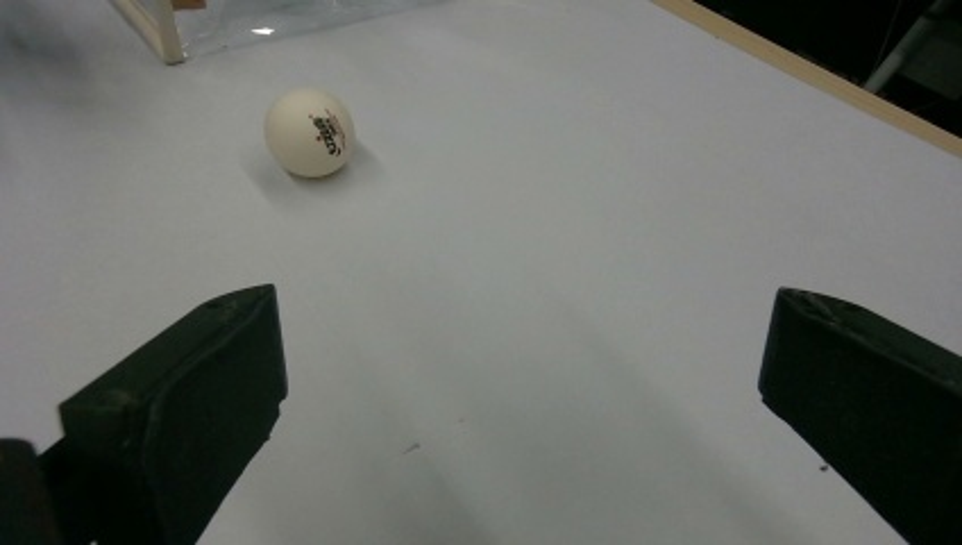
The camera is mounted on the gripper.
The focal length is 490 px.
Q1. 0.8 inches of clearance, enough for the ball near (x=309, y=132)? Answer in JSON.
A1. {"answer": false}

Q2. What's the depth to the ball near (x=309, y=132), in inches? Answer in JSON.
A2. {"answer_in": 8.3}

